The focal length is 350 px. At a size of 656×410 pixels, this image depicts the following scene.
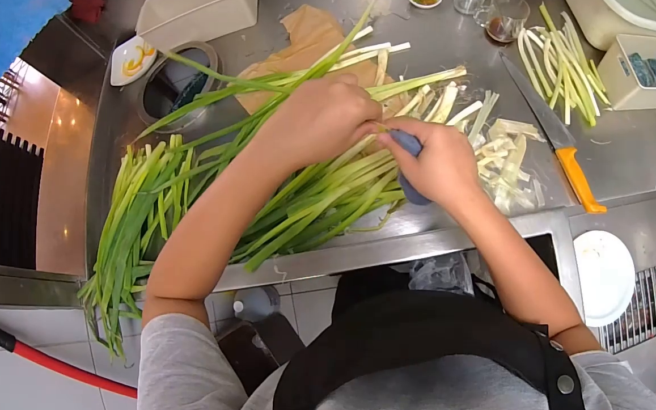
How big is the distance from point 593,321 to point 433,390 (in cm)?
69.1

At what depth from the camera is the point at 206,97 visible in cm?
63.4

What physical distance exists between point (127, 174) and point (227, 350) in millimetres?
789

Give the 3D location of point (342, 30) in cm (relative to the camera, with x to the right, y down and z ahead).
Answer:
(1.7, -35.5, 65.0)

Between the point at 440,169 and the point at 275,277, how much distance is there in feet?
1.015

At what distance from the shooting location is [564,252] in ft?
1.481

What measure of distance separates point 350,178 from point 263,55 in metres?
0.339

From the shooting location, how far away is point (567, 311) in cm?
30.5

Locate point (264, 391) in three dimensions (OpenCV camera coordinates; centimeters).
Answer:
(-5.5, 14.5, 24.5)

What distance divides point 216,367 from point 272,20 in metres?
0.697

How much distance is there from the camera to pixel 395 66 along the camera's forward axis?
61.8 cm

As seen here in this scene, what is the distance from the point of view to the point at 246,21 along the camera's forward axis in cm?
67.7

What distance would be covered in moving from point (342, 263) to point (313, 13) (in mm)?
515

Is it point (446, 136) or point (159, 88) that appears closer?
point (446, 136)

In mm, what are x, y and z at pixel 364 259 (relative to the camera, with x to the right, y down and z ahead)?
(53, 80, 510)

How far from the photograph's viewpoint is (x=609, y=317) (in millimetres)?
600

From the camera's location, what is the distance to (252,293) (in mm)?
1257

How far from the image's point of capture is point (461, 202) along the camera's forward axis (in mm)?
328

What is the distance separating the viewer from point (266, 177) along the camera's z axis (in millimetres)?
299
